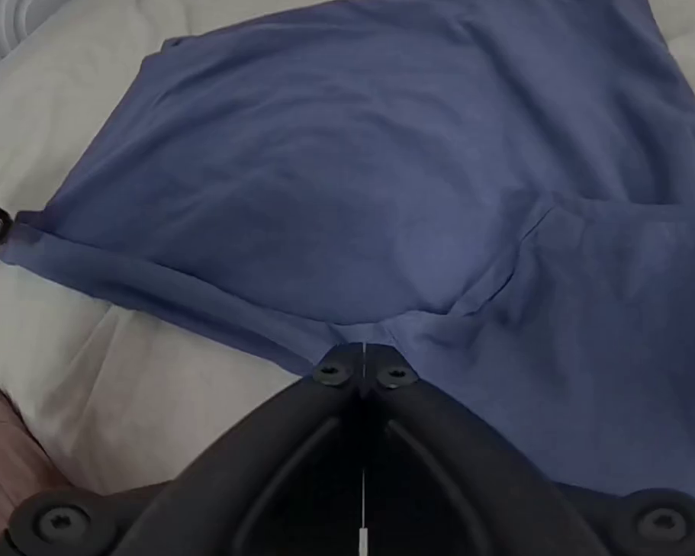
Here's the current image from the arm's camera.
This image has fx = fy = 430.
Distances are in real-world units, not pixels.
the spot at pixel column 630, row 393 → the spot at pixel column 68, row 461 length	35cm.
depth at the spot at pixel column 68, row 461	26cm.
Euclidean the spot at pixel column 446, row 242–the spot at pixel column 535, row 24	22cm.
the spot at pixel column 416, row 166 depth	29cm.
viewer distance to the spot at pixel column 446, row 242	26cm.
spatial distance the spot at pixel column 636, row 303 to the spot at pixel column 181, row 182	35cm.
